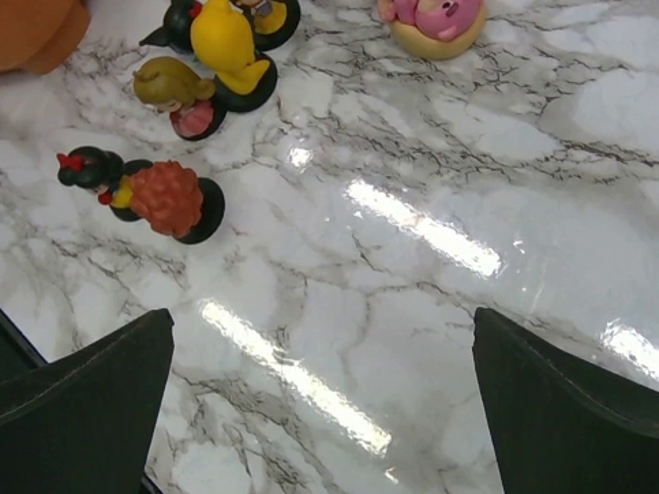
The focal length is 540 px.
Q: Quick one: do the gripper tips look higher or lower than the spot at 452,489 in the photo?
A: Higher.
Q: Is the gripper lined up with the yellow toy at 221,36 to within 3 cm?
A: No.
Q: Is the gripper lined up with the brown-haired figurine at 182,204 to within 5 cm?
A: No.
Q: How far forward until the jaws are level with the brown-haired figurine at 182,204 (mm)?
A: 144
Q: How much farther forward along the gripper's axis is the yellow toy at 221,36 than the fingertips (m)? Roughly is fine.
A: 0.22
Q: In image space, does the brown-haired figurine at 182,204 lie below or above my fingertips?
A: Above.
